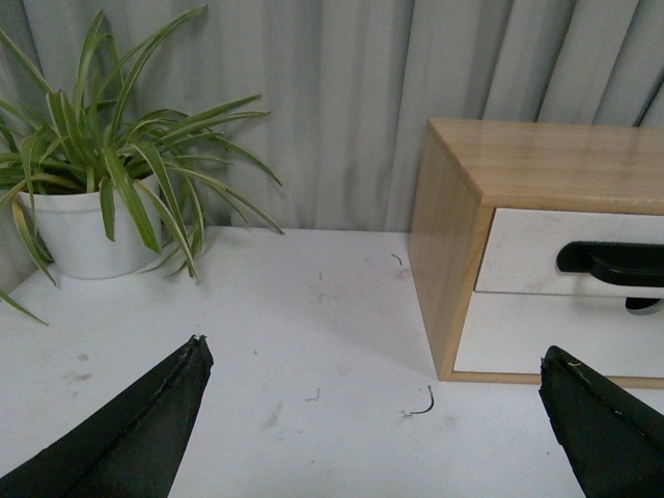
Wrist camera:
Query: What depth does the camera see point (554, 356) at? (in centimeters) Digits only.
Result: 9.5
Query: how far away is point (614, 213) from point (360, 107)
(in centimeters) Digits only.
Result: 36.9
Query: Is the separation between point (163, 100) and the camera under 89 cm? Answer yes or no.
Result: Yes
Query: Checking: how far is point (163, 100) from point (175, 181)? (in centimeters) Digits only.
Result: 12.7
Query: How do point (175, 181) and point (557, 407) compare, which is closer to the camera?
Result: point (557, 407)
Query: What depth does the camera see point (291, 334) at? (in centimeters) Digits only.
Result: 49.0
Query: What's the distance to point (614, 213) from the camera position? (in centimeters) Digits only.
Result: 32.7
